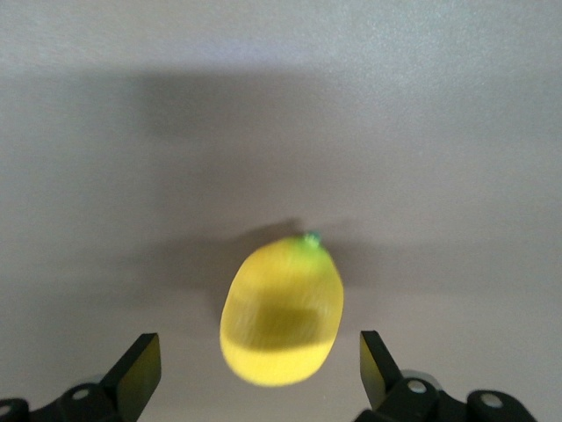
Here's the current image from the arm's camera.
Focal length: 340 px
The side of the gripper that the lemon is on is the right.
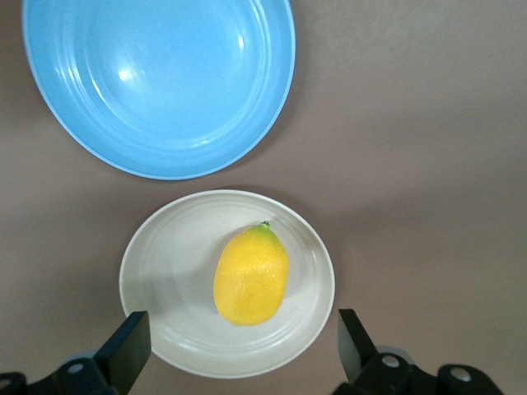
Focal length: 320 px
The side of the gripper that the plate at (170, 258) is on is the left.
